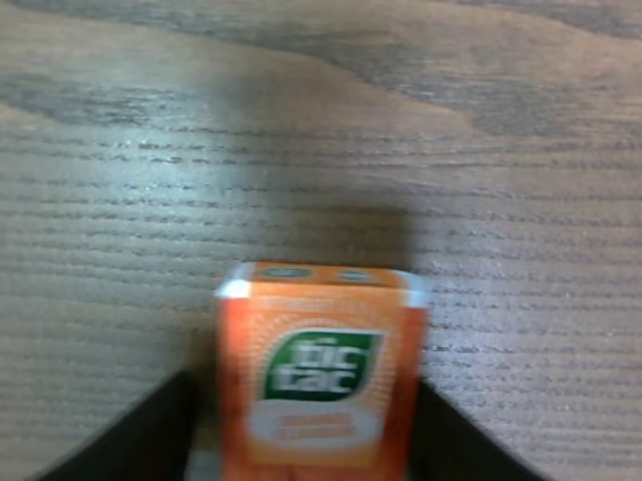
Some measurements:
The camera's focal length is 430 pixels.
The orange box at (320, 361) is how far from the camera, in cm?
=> 8.0
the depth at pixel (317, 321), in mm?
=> 79
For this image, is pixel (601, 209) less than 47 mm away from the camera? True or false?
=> False
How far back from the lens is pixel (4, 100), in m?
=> 0.079
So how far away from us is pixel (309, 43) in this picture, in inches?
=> 3.2
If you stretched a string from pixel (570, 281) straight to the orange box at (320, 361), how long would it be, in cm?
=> 5.7
